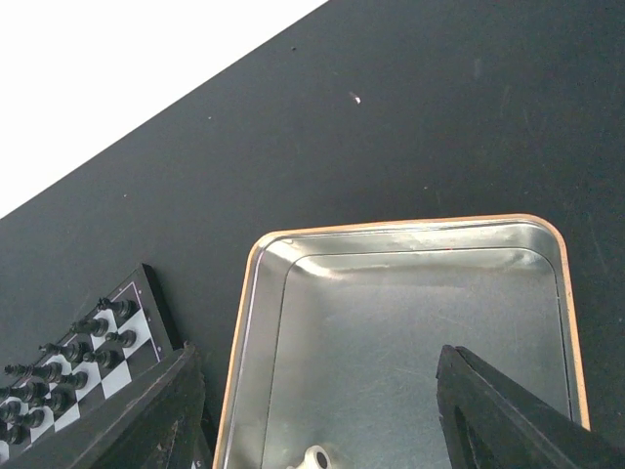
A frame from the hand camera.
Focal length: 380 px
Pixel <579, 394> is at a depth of 162 millimeters.
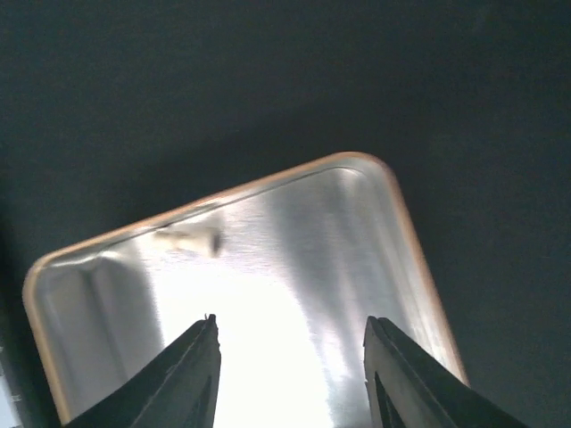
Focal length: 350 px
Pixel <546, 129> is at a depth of 198 millimeters.
